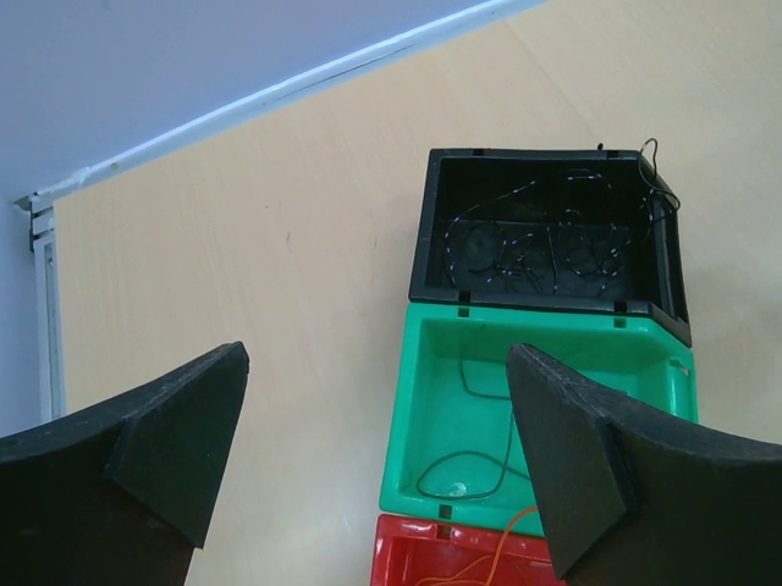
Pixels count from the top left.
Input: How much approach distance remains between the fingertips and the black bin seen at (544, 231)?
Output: 20.3 cm
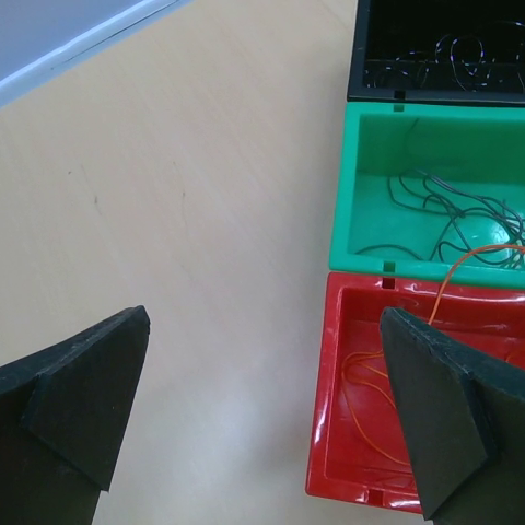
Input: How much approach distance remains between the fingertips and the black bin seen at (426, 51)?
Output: 29.2 cm
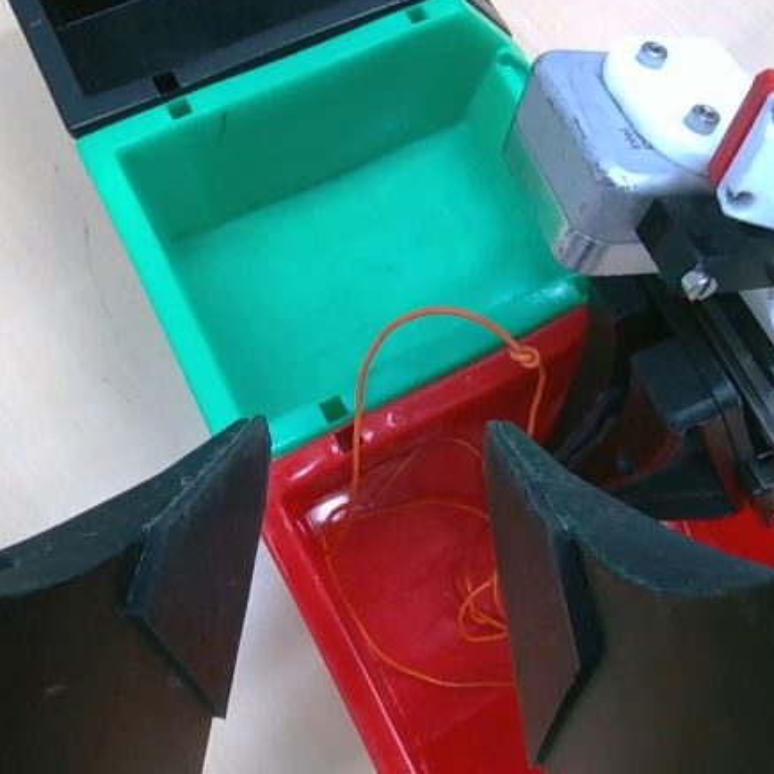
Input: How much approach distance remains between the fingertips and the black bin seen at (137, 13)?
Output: 23.6 cm
